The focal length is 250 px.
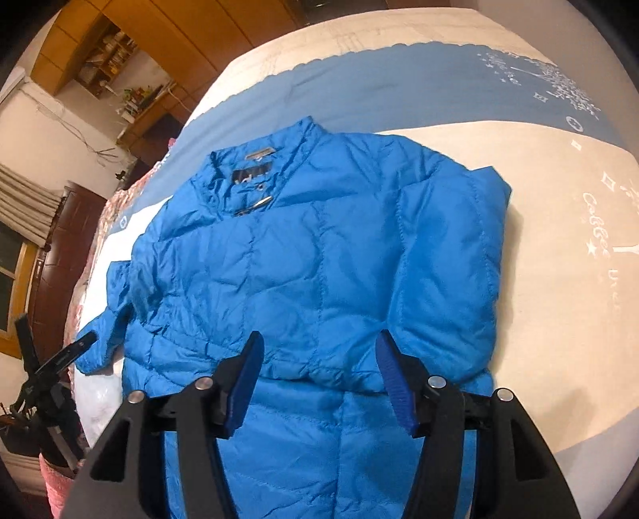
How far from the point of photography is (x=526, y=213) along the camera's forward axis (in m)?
0.16

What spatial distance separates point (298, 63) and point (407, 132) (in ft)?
1.21

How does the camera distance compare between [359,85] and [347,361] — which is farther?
[359,85]

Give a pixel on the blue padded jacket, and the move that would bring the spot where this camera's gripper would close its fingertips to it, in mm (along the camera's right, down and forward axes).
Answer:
(320,272), offset (-1, -36, 58)

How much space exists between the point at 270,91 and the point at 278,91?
25mm

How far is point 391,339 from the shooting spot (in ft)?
0.34

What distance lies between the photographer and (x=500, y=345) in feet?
0.46

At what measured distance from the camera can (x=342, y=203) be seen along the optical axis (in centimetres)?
20.4

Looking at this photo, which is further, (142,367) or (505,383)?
(142,367)

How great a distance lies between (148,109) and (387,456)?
2.64m

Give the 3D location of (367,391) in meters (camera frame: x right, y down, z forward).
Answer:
(0.033, 0.083, 0.156)

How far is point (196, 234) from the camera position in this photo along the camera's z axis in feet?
0.87

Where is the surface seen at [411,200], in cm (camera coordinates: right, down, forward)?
(7.0, -5.5, 17.7)

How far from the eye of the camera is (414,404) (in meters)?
0.07

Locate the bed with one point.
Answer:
(559, 280)

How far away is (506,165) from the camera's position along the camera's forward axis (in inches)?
7.01

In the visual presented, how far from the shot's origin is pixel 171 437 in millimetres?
185

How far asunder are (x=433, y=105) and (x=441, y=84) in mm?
65

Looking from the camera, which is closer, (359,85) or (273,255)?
(273,255)
